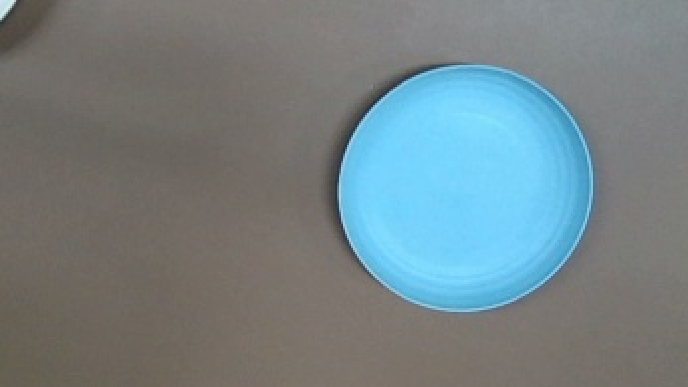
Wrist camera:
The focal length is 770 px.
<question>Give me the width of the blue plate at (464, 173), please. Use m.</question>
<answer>0.20 metres.</answer>
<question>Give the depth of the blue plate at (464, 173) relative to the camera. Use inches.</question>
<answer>24 inches.</answer>
